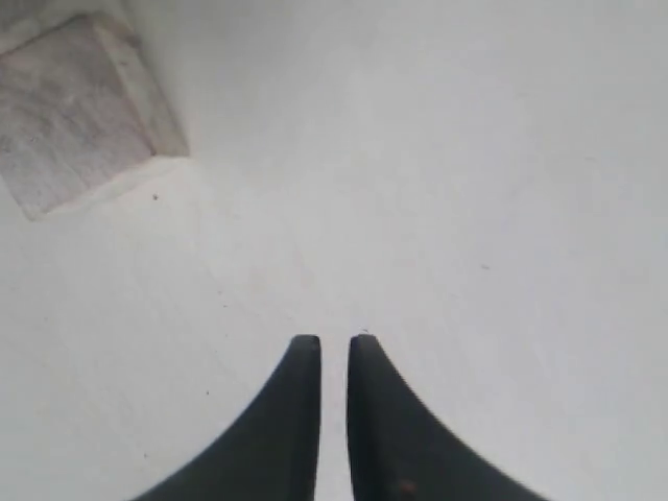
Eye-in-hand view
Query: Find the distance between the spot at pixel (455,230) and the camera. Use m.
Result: roughly 0.188 metres
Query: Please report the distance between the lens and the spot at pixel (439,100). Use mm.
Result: roughly 178 millimetres
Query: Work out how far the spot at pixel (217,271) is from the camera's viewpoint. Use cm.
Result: roughly 18.4 centimetres
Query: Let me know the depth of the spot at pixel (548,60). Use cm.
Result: roughly 17.9 centimetres
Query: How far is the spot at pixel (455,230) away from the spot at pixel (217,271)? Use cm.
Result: roughly 8.7 centimetres
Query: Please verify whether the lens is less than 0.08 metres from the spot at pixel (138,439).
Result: no
